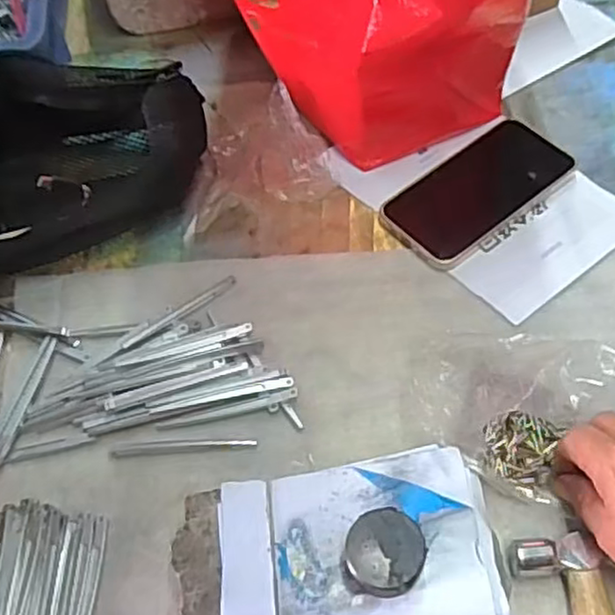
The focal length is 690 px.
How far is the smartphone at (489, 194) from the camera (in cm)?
51.8
